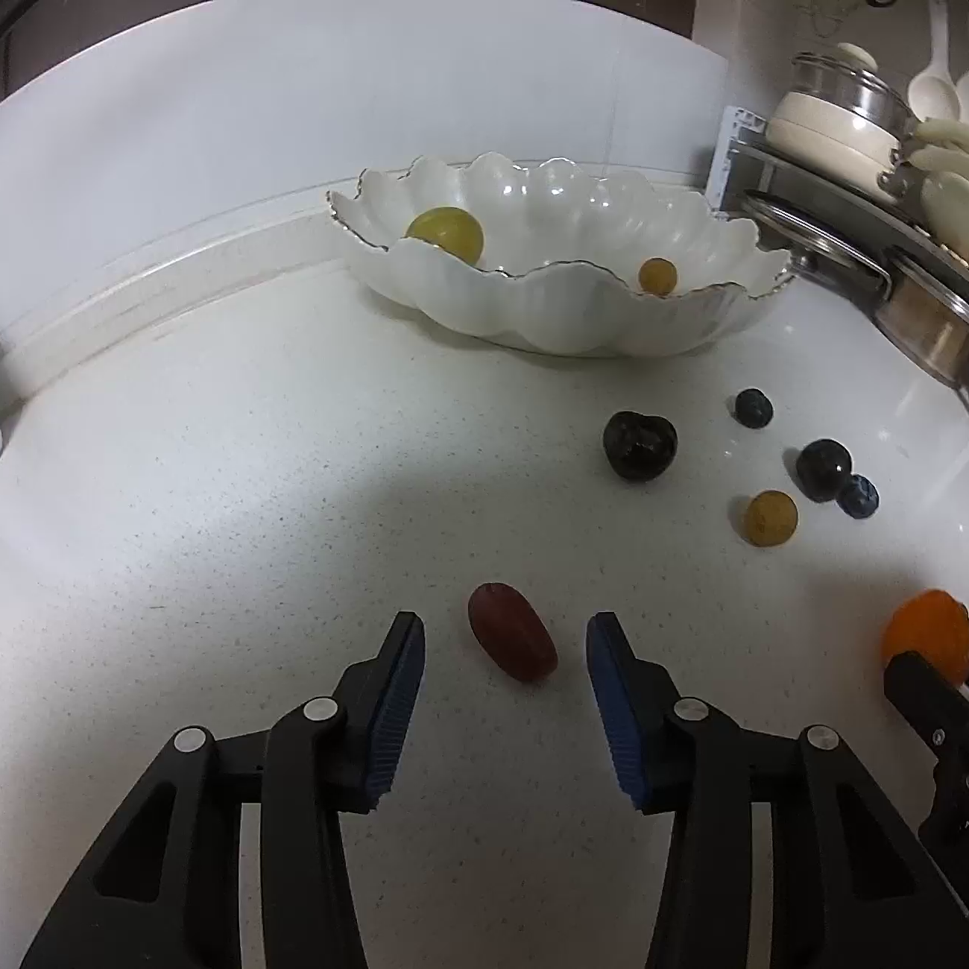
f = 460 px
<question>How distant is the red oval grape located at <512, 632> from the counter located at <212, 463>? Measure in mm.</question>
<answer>150 mm</answer>
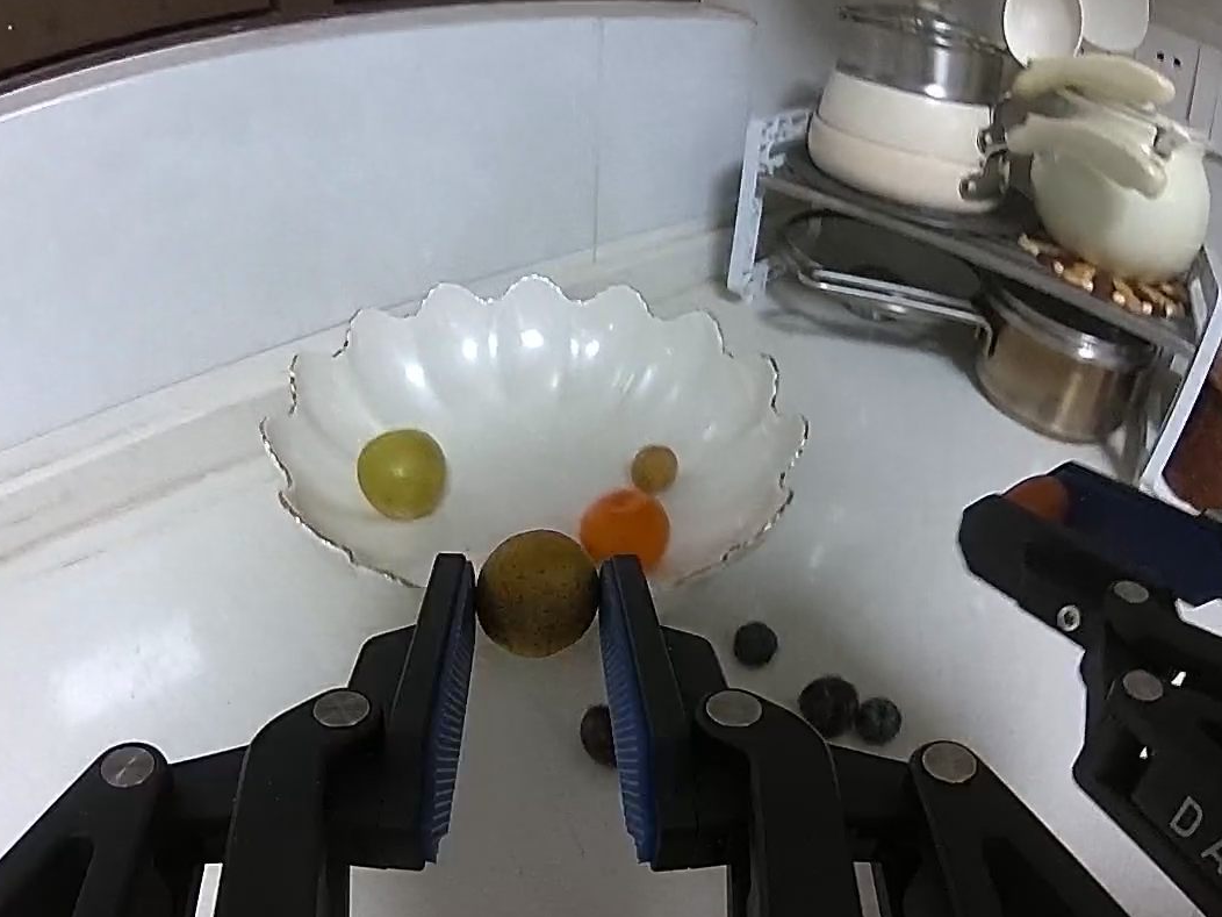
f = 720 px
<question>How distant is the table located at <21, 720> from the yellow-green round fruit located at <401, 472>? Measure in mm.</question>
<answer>248 mm</answer>
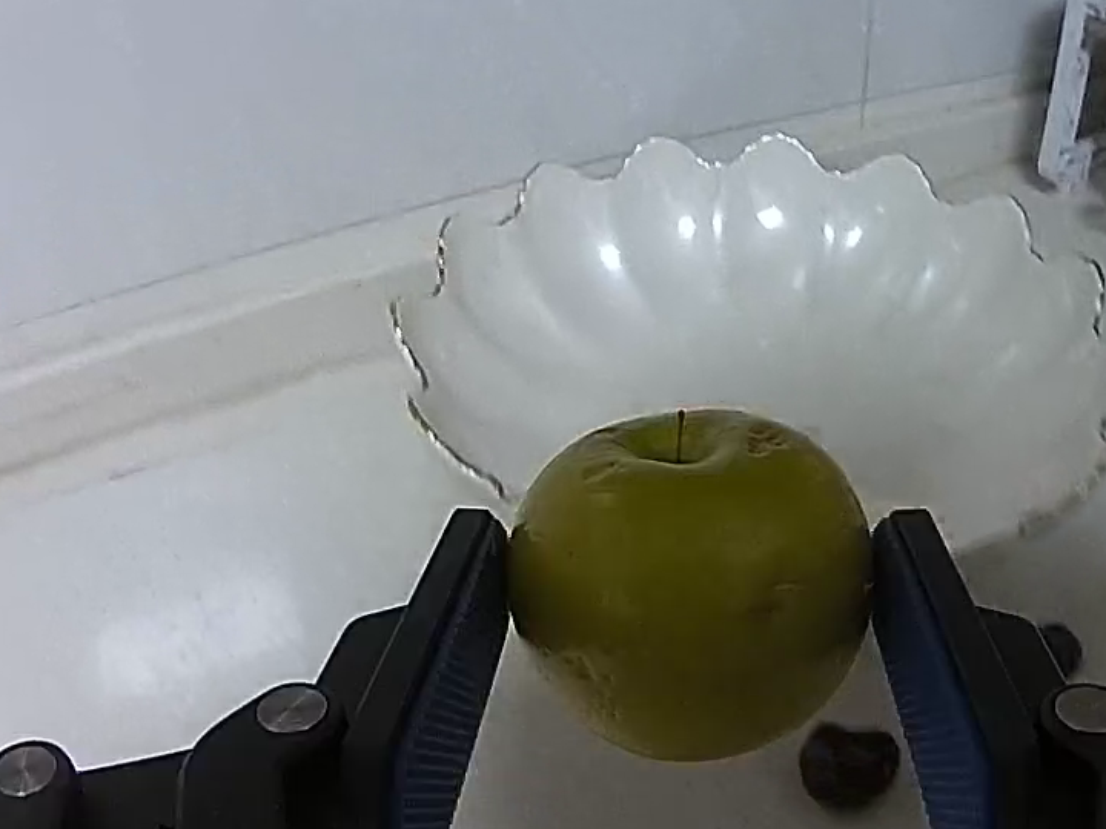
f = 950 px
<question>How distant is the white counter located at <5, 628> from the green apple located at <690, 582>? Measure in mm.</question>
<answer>338 mm</answer>
